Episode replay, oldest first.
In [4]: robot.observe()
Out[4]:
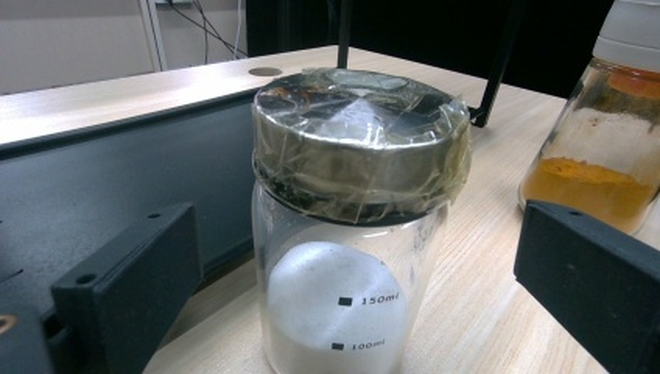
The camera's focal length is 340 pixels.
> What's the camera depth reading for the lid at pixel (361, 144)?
about 2.4 inches
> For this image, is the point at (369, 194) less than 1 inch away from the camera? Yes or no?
no
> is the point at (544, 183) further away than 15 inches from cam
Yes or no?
no
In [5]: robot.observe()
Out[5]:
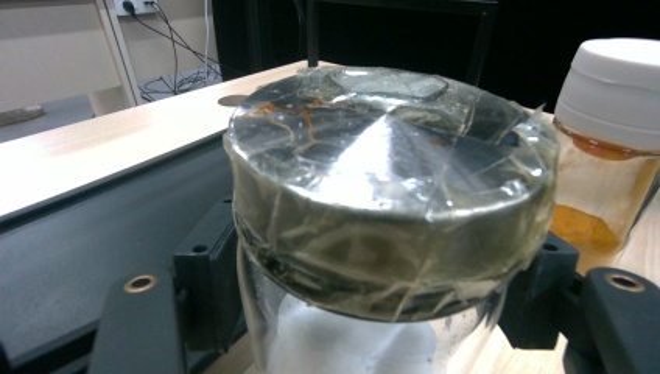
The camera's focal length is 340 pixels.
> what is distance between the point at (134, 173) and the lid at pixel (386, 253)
about 11.1 inches
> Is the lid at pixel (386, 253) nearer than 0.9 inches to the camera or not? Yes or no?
no
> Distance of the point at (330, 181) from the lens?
about 2.1 inches
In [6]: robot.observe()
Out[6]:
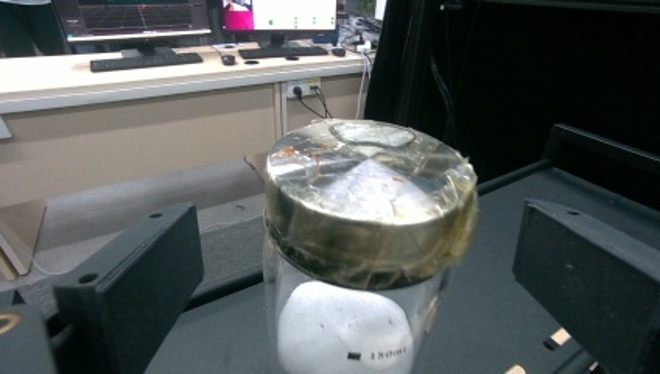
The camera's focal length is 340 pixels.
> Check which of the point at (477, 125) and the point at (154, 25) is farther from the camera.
the point at (154, 25)
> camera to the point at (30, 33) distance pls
about 82.3 inches
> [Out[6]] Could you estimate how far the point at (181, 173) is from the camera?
about 83.1 inches
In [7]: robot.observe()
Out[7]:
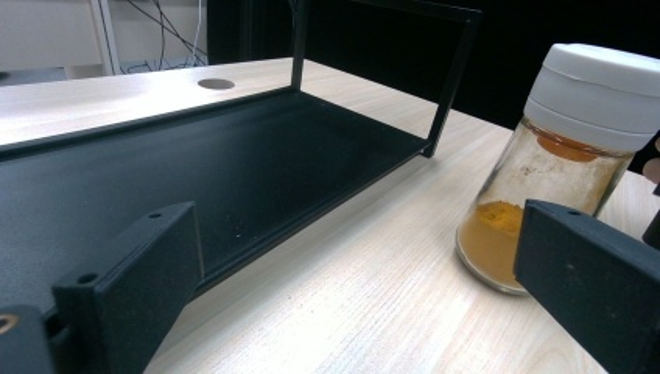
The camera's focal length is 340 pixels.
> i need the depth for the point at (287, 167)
about 10.4 inches
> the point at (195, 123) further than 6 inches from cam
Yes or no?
yes
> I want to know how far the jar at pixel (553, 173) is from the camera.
about 6.3 inches
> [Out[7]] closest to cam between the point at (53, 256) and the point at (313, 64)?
the point at (53, 256)
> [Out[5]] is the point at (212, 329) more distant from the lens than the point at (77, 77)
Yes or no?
no
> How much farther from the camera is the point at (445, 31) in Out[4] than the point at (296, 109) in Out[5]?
30.3 inches
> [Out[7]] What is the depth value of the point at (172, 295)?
about 3.1 inches
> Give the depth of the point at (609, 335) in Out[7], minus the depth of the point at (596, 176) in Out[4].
-3.9 inches
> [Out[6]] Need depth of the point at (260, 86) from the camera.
about 58.4 inches
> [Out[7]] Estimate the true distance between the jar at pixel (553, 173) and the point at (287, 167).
about 6.9 inches
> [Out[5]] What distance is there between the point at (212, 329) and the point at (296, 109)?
about 2.1 inches
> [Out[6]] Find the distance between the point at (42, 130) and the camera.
about 45.1 inches
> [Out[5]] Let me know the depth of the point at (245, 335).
about 6.7 inches
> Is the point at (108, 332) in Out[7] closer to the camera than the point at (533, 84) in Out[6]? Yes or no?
yes
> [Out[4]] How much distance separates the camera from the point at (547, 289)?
about 3.2 inches
